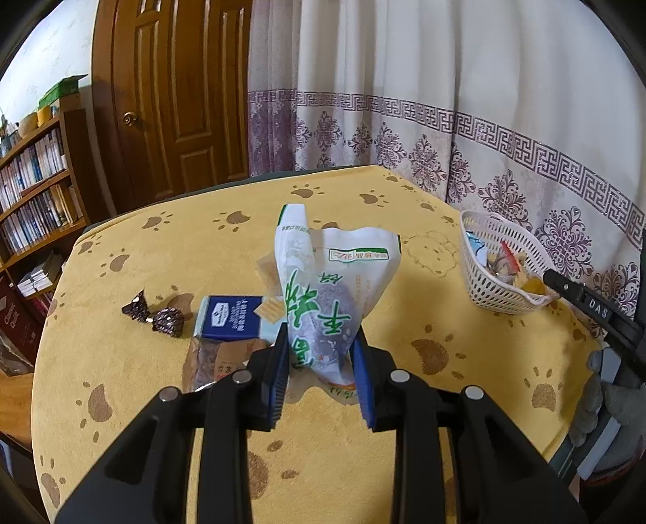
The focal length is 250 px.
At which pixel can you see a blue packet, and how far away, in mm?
[232, 317], 237 mm

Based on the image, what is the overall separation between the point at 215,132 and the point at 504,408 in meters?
1.369

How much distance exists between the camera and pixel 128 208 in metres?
1.004

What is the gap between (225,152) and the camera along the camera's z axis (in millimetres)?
1104

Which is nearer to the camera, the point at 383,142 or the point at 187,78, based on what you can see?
the point at 383,142

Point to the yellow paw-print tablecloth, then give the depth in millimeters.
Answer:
[169,250], 331 millimeters

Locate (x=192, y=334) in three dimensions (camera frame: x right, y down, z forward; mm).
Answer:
(-136, 73, 232)

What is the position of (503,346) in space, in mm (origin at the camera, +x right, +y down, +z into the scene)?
(224, 98, 233)

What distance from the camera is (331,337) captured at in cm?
9.8

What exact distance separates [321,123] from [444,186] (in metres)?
0.471

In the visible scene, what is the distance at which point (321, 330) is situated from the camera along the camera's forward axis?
99mm

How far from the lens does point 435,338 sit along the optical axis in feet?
0.805

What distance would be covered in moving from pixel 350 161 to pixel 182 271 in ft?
1.818

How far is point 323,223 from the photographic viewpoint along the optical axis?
0.399 m

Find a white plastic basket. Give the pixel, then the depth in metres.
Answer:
(498, 296), 0.232 metres

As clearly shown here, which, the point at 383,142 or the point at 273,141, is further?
the point at 273,141

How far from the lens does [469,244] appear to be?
0.843ft

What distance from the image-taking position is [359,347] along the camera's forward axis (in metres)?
0.094

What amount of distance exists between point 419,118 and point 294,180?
0.320 metres

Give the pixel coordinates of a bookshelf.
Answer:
(32, 193)

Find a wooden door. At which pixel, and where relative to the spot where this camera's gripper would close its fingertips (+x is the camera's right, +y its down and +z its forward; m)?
[174, 100], offset (-0.686, -0.808, 0.686)

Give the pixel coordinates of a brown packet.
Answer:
(212, 356)

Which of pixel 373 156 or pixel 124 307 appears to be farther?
pixel 373 156
